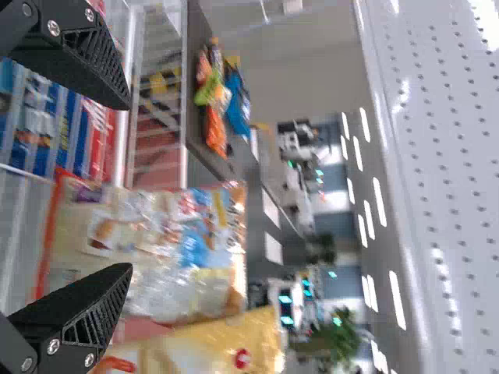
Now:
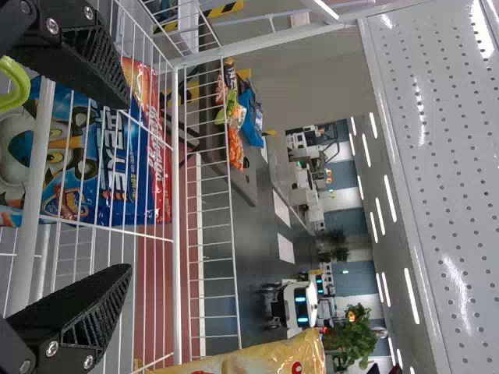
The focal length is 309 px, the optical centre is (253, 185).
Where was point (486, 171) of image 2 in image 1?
[491, 121]
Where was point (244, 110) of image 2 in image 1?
[229, 93]
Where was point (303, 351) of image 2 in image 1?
[254, 335]
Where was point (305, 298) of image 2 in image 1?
[290, 299]
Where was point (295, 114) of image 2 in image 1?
[285, 106]
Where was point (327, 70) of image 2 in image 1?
[319, 61]
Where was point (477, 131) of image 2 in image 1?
[480, 74]
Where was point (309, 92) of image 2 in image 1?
[300, 83]
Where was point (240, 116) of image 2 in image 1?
[224, 98]
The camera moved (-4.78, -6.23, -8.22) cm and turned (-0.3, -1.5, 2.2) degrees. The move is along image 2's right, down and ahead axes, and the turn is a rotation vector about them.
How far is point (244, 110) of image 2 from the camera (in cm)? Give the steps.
Match in image 1: (229, 93)
Lens distortion: small
Corrected for the turn = (229, 93) rotated by (0.3, 1.5, -2.2) degrees = (234, 92)
Parallax in y = 92 - 110 = -18 px
Pixels from centre = 92 - 185 = -93 px
Depth = (focal length * move down - pixels from centre * move ahead) / parallax = (309 * (-6.23) - (-93) * (-8.22)) / (-18) = (-1925.07 - 764.46) / (-18) = -2689.53 / (-18) = 149.4 cm
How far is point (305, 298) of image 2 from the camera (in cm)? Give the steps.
Match in image 1: (290, 299)
Lens distortion: small
Corrected for the turn = (290, 299) rotated by (0.3, 1.5, -2.2) degrees = (302, 296)
Parallax in x = 302 - 305 = -3 px, too small to triangulate
Estimated depth: about 398.9 cm
